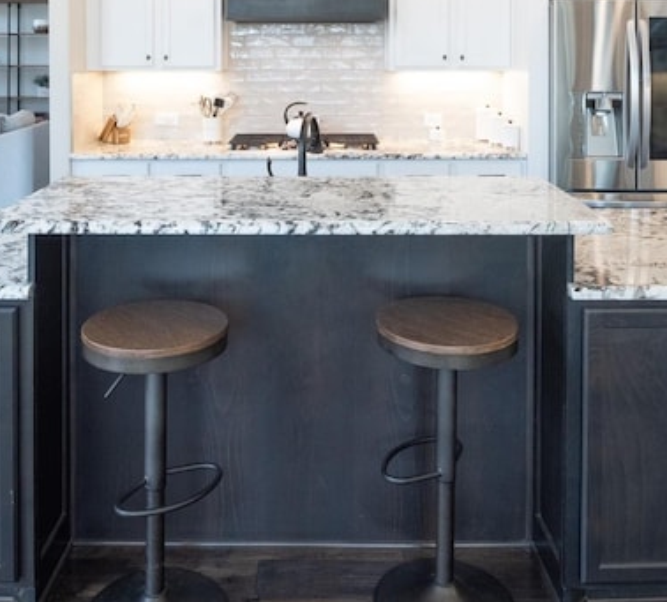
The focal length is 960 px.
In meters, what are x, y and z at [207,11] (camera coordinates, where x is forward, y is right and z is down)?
(5.20, -0.69, -1.59)

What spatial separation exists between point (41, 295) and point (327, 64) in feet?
12.4

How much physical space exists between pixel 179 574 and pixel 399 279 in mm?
929

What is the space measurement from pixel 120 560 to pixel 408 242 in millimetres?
1135

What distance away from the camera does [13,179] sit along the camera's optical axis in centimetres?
754

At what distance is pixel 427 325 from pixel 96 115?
3810 mm

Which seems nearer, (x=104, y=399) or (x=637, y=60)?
(x=104, y=399)

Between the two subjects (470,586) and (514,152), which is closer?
(470,586)

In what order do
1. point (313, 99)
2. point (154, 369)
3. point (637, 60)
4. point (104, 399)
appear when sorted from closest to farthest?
1. point (154, 369)
2. point (104, 399)
3. point (637, 60)
4. point (313, 99)

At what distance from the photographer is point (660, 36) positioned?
4878mm

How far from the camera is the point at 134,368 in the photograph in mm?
2014

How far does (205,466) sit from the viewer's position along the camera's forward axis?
2.34 metres

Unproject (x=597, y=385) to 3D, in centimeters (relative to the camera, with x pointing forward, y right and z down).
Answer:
(220, 60, 19)

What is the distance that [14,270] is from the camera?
2.28 m

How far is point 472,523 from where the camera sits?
263 cm

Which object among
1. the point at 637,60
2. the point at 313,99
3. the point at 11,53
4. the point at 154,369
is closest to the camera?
the point at 154,369

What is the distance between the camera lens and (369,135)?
5.65 m

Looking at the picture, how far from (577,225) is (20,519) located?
1424 mm

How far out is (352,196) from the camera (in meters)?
2.44

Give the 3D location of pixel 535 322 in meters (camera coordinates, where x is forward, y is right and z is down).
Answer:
(2.55, 0.53, 0.06)

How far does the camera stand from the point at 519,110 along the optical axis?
206 inches

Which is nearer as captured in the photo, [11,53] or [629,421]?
[629,421]

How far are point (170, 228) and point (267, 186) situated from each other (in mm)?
697
